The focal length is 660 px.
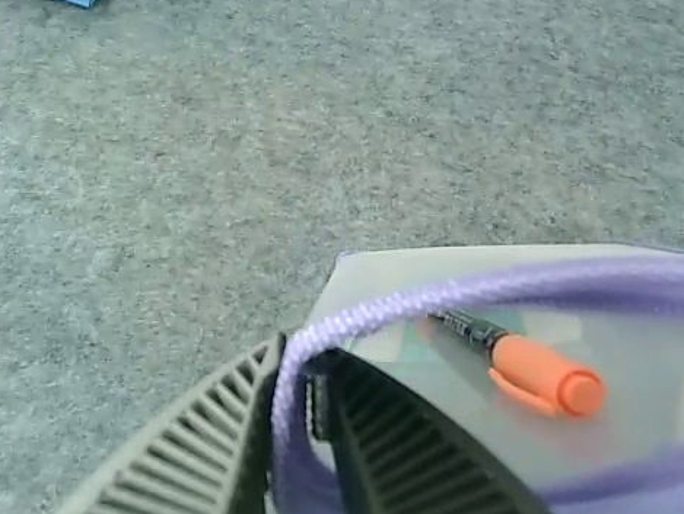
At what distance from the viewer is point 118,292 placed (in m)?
0.299

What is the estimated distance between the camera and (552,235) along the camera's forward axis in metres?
0.329

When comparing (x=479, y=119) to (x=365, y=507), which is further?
(x=479, y=119)

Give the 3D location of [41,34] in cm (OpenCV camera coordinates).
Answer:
(-16.6, -12.3, 36.4)

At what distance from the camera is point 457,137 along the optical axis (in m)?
0.352

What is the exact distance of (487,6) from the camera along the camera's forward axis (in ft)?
1.308

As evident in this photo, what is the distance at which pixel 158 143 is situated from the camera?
33.7 cm

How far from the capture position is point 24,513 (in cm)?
25.6

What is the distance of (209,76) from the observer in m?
0.359

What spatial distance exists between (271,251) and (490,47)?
183 millimetres

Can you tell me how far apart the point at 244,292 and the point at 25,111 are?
0.154m

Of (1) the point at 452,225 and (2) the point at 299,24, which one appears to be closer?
(1) the point at 452,225

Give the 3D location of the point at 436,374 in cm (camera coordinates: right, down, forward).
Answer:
(4.0, 4.9, 27.5)

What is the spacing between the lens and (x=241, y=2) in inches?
15.19

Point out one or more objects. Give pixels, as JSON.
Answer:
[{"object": "orange-capped pen", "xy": [521, 367]}, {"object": "open pouch", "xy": [565, 282]}]

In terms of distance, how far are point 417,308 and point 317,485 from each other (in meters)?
0.040

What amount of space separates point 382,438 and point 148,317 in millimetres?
212

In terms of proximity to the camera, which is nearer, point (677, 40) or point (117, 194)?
point (117, 194)
